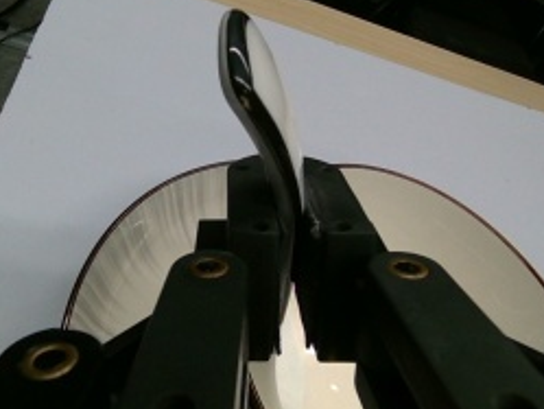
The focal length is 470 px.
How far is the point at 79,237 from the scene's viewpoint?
183mm

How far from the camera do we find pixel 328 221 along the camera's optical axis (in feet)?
0.283

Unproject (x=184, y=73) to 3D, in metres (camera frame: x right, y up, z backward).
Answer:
(-0.051, 0.076, -0.269)

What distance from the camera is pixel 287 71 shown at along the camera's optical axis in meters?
0.295

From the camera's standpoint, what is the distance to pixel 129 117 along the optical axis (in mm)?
232

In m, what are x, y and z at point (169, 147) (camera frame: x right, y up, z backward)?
(-0.051, 0.028, -0.230)

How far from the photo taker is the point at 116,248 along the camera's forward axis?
155mm

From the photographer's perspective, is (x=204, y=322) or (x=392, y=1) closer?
(x=204, y=322)

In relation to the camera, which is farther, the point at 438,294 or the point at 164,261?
the point at 164,261

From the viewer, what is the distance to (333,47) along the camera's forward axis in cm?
34.4

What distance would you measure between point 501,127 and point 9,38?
1.118 meters

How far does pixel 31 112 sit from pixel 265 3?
0.249 m

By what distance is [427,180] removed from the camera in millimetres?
289

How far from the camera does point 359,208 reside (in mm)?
92

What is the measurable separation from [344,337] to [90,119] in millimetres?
180

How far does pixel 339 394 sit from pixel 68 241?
115 mm

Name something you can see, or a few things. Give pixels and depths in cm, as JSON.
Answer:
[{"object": "large plate", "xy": [464, 252], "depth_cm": 16.5}]

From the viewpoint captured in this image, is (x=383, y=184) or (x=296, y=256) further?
(x=383, y=184)
